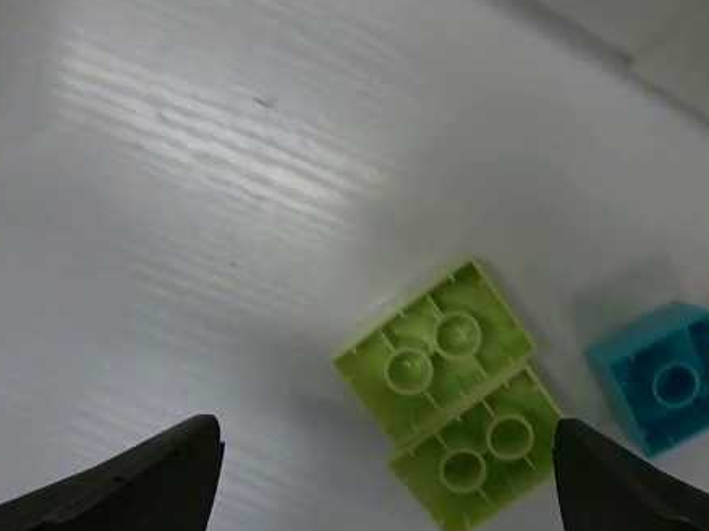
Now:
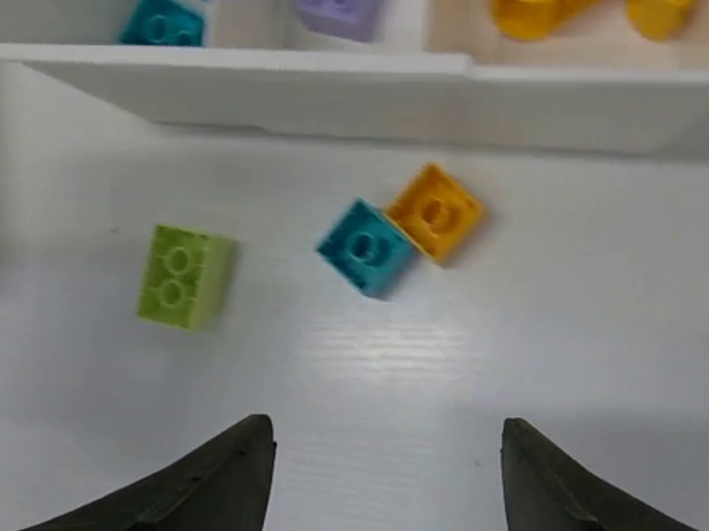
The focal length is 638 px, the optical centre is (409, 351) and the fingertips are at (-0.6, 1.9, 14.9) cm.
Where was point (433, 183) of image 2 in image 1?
out of view
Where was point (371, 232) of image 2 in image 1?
[699, 369]
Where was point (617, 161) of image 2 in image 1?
out of view
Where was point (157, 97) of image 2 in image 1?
out of view
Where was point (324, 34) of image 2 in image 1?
out of view
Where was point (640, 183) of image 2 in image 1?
out of view
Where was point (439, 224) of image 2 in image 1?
out of view
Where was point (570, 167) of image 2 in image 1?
out of view
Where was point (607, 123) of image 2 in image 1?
out of view
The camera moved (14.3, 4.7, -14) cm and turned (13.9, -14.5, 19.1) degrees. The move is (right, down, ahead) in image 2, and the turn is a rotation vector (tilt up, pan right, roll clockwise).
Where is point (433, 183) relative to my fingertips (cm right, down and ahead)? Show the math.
Match in image 1: out of view, so can't triangulate
Depth ≈ 28.1 cm
Right of the camera = (x − centre x) × depth ÷ focal length = (433 − 409) × 28.1 ÷ 638 = 1.1 cm
Down from the camera = (y − centre y) × depth ÷ focal length = (183 − 351) × 28.1 ÷ 638 = -7.4 cm
Offset = (right, down, depth) − fingertips = (1.1, -7.4, 28.1) − (-0.6, 1.9, 14.9) = (1.7, -9.3, 13.2) cm
Between the fingers? no
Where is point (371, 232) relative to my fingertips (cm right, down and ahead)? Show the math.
Match in image 1: (699, 369)
Lens distortion: small
Corrected for the turn = (699, 369) rotated by (-13.9, 14.5, -19.1) degrees = (946, 395)
Parallax in x = 946 − 371 = 575 px
Pixels from centre = 946 − 409 = 537 px
Depth = (focal length × move right − pixels from centre × move ahead) ÷ parallax = (638 × 14.3 − 537 × (-14)) ÷ 575 = (9123.4 − (-7518)) ÷ 575 = 16641.4 ÷ 575 = 28.9 cm
Right of the camera = (x − centre x) × depth ÷ focal length = (371 − 409) × 28.9 ÷ 638 = -1.7 cm
Down from the camera = (y − centre y) × depth ÷ focal length = (232 − 351) × 28.9 ÷ 638 = -5.4 cm
Offset = (right, down, depth) − fingertips = (-1.7, -5.4, 28.9) − (-0.6, 1.9, 14.9) = (-1.1, -7.3, 14.0) cm
Between the fingers? no
